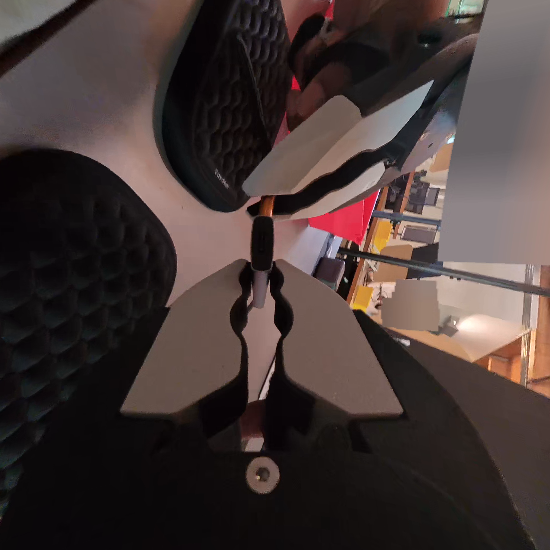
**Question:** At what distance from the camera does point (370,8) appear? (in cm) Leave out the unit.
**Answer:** 14.0

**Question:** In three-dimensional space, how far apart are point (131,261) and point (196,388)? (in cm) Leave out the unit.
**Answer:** 12.8

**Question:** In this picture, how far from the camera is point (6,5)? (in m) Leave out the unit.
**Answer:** 0.102

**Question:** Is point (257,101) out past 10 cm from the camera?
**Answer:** yes

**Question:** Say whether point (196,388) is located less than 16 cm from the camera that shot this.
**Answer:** yes

